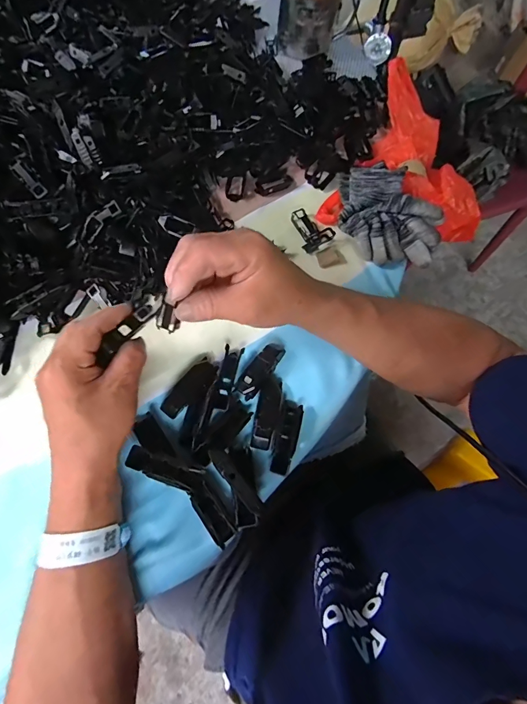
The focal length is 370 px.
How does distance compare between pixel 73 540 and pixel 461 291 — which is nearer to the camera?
pixel 73 540

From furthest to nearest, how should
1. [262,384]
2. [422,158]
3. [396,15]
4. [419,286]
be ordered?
[419,286], [396,15], [422,158], [262,384]

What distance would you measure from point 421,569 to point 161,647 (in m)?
1.028

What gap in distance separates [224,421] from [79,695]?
0.668ft

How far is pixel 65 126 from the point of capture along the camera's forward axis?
390mm

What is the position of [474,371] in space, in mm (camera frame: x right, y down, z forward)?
(201, 16, 359)

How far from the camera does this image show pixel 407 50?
1.701 metres

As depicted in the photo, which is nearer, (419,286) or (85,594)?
(85,594)

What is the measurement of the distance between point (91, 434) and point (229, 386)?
139 millimetres

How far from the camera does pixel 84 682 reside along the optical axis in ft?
0.851

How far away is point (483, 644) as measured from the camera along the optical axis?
0.211 m

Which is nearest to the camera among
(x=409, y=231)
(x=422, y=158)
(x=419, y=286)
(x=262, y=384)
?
(x=262, y=384)

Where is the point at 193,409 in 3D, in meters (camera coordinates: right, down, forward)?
(-0.067, 0.053, 0.357)

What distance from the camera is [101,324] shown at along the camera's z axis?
11.96 inches

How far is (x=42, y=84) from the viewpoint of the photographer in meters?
0.413

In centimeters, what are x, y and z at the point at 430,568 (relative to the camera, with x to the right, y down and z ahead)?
(11.7, 15.1, 27.8)

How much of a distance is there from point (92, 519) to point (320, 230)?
0.373m

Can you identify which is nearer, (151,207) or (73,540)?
(73,540)

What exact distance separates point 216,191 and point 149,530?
0.382 m

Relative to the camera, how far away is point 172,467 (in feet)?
1.092

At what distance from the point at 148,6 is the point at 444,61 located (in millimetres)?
1923

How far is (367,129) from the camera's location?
1.628 feet

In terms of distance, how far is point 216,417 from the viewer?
364 millimetres
